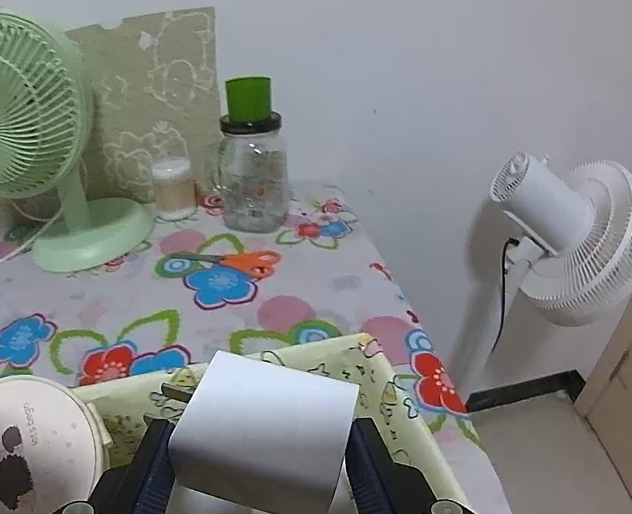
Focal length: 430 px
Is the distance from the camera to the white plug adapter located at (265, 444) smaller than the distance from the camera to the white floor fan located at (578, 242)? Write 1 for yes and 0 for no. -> 1
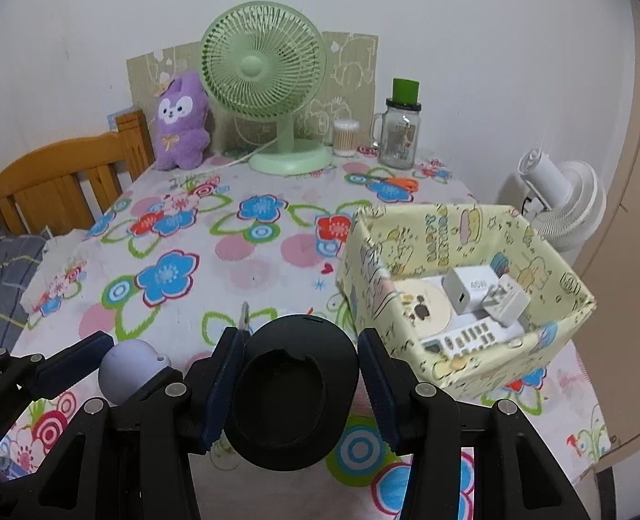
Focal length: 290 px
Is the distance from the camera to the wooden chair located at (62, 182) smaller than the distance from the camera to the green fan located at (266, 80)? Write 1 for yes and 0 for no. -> 0
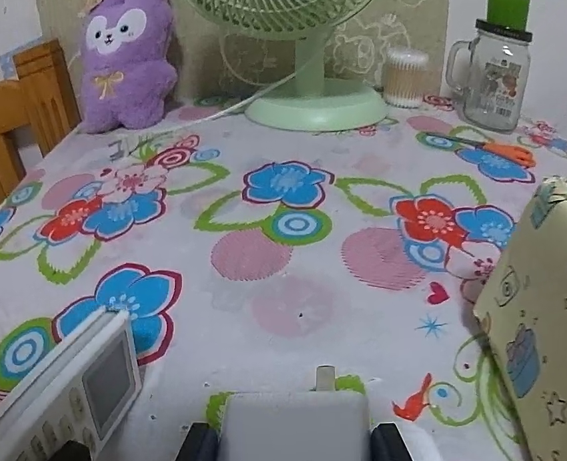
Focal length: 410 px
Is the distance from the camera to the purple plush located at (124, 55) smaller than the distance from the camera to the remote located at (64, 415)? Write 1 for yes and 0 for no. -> 0
